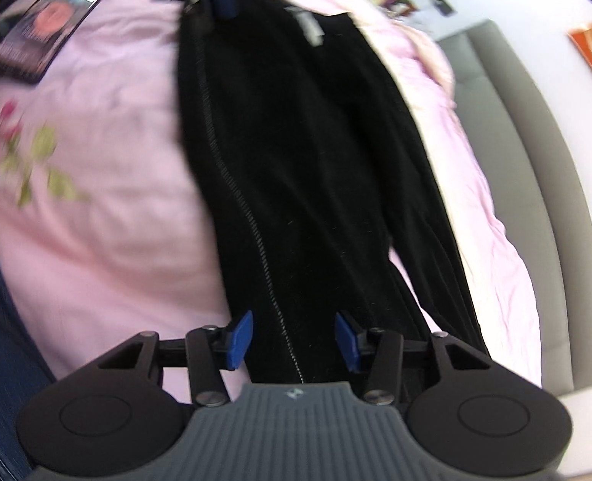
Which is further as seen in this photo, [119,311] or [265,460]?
[119,311]

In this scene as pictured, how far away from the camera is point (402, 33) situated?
83.6 centimetres

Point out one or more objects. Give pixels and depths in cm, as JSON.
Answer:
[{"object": "grey padded headboard", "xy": [528, 182], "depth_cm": 90.7}]

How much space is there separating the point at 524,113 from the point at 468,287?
1075 millimetres

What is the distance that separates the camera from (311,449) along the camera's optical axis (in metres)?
0.041

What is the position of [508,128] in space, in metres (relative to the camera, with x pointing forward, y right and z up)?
(0.949, 0.956, 0.520)

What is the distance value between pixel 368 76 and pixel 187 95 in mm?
276

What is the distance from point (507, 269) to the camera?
0.729 m

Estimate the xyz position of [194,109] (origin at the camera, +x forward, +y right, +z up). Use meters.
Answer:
(0.209, -0.085, 0.110)

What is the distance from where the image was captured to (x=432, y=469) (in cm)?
3.3

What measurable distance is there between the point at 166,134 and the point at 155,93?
48 mm

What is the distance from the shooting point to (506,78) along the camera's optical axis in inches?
36.66

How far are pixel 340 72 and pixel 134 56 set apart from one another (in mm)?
266

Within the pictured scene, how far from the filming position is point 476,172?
32.30 inches

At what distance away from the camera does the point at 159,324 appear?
0.166 m

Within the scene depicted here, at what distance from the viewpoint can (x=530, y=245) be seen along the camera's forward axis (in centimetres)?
89.9

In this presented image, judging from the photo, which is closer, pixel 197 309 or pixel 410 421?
pixel 410 421

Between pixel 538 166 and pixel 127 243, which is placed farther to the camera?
pixel 538 166
